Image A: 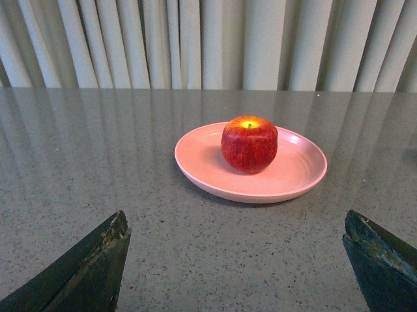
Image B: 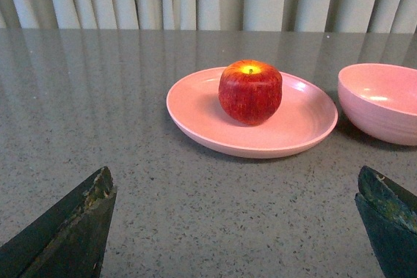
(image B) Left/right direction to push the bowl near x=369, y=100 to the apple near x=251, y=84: left.
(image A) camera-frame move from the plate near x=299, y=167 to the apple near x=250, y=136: 2.9 inches left, 1.5 inches up and 1.8 inches back
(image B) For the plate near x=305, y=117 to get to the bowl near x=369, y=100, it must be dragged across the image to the right.
